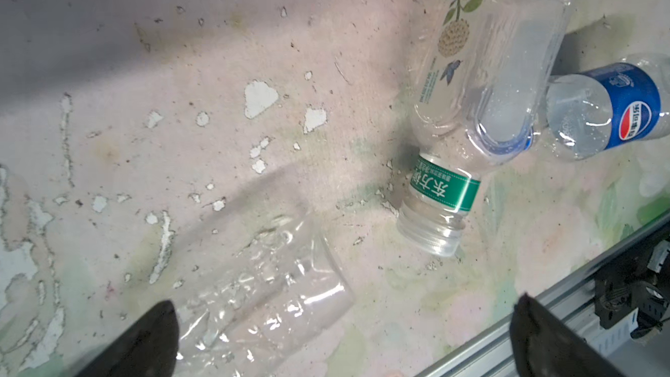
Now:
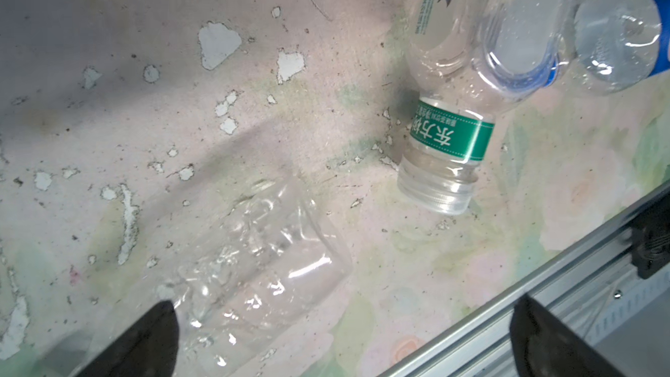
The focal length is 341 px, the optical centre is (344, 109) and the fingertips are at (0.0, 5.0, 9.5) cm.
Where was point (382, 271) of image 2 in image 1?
[375, 306]
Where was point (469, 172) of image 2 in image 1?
[458, 220]
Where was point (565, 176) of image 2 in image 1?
[537, 228]
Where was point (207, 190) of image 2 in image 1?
[234, 221]
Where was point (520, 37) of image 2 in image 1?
[503, 115]
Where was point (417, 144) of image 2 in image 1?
[415, 192]
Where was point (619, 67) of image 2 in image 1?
[581, 141]
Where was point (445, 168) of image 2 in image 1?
[438, 215]
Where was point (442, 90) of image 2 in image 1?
[438, 148]
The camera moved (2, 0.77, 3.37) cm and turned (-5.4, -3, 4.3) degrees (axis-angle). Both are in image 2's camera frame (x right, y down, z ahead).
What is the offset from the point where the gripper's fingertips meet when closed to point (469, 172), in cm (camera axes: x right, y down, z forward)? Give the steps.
In image 1: (458, 220)
Lens distortion: small
Without the rotation = (458, 220) rotated by (5.4, 3, -4.3) degrees = (482, 178)
Disparity in x = 482 - 469 = 13 px
Pixels from centre = 482 - 344 = 138 px
Depth = (focal length * move right - pixels from centre * move ahead) / disparity = (341 * 2 - 138 * 3.37) / 13 = (682 - 465.06) / 13 = 216.94 / 13 = 16.7 cm
Right of the camera ≈ 6.1 cm
Down from the camera ≈ 2.9 cm
From the fingertips = (right, down, depth) - fingertips = (6.1, 2.9, 16.7) - (0.0, 5.0, 9.5) = (6.1, -2.1, 7.2) cm
Between the fingers? no
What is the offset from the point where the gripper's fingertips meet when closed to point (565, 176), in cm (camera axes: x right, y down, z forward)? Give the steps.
In image 1: (537, 228)
Lens distortion: small
Without the rotation = (537, 228) rotated by (5.4, 3, -4.3) degrees = (563, 181)
Disparity in y = 181 - 176 = 5 px, too small to triangulate
Depth by eye ≈ 27.1 cm
Right of the camera ≈ 17.6 cm
Down from the camera ≈ 4.9 cm
From the fingertips = (right, down, depth) - fingertips = (17.6, 4.9, 27.1) - (0.0, 5.0, 9.5) = (17.6, -0.1, 17.6) cm
Between the fingers? no
